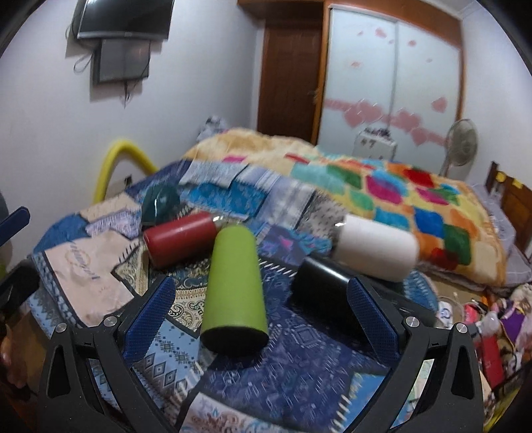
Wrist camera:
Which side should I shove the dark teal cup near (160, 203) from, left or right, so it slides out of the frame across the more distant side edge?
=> Left.
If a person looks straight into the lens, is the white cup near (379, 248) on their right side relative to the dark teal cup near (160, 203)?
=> No.
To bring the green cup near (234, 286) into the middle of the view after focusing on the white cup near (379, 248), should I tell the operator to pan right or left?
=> Left.
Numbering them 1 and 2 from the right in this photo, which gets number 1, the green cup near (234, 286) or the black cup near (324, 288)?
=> The black cup.
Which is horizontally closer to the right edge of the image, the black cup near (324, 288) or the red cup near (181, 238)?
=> The black cup.
